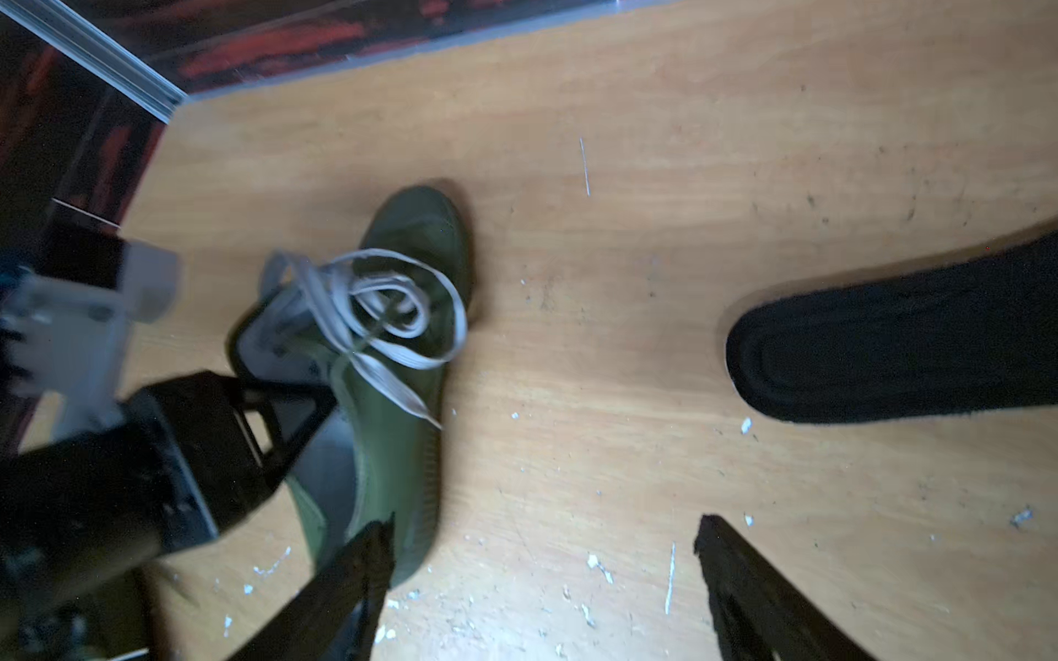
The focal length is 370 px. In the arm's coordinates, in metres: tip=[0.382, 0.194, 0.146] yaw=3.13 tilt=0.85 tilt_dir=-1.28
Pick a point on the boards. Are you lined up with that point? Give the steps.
Boards: at (595, 563)
Spot straight below the gripper: (607, 501)
Error right in the picture ≈ -0.009 m
Error up in the picture ≈ -0.031 m
Picture right, in the arm's axes = (cos(yaw), sin(yaw)) = (cos(3.13), sin(3.13)) = (-1.000, 0.012)
Picture up, in the arm's axes = (-sin(yaw), cos(yaw)) = (-0.012, -1.000)
Move = error right * picture right + error up * picture up = -0.009 * (-1.000, 0.012) + (-0.031) * (-0.012, -1.000) = (0.009, 0.031) m
Target = tip + move = (0.382, 0.194) + (0.009, 0.031) = (0.391, 0.225) m
Distance to move = sqrt(0.009^2 + 0.031^2) = 0.032 m
Lined up (within 0.02 m)? 0.032 >= 0.02, so no
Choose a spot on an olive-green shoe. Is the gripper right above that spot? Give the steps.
Olive-green shoe: at (401, 435)
Spot straight below the gripper: (607, 501)
Error right in the picture ≈ -0.109 m
Error up in the picture ≈ 0.031 m
Picture right, in the arm's axes = (cos(yaw), sin(yaw)) = (cos(3.13), sin(3.13)) = (-1.000, 0.012)
Picture up, in the arm's axes = (-sin(yaw), cos(yaw)) = (-0.012, -1.000)
Move = error right * picture right + error up * picture up = -0.109 * (-1.000, 0.012) + 0.031 * (-0.012, -1.000) = (0.109, -0.032) m
Target = tip + move = (0.382, 0.194) + (0.109, -0.032) = (0.491, 0.162) m
Distance to move = sqrt(0.109^2 + (-0.032)^2) = 0.114 m
Lined up (within 0.02 m)? 0.114 >= 0.02, so no
